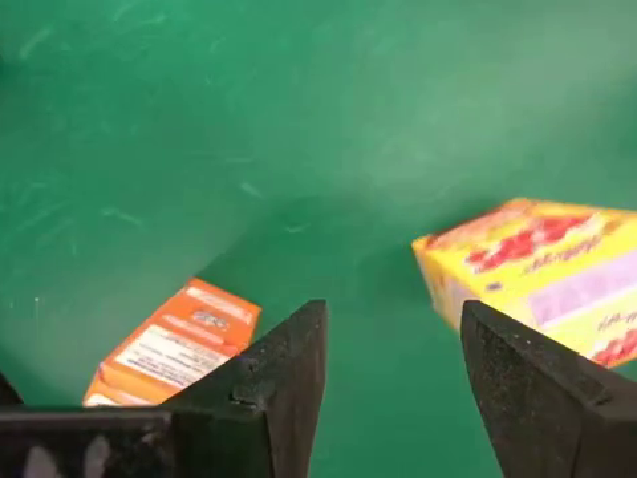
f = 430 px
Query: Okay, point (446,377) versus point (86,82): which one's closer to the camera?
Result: point (86,82)
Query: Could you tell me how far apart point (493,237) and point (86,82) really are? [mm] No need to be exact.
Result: 221 mm
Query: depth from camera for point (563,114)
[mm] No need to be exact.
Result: 247 mm
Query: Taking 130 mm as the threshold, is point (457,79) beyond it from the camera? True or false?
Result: true
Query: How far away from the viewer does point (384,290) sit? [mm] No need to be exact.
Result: 259 mm
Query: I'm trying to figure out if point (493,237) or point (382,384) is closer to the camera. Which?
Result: point (493,237)
